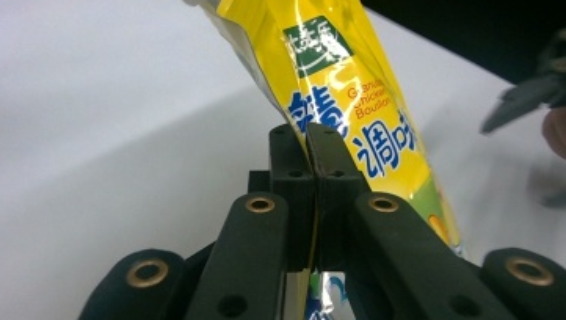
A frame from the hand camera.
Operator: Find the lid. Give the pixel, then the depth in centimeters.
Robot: Not found
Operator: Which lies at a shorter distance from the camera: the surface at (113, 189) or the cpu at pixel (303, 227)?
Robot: Not in the image
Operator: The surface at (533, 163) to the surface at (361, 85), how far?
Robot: 27.3 centimeters
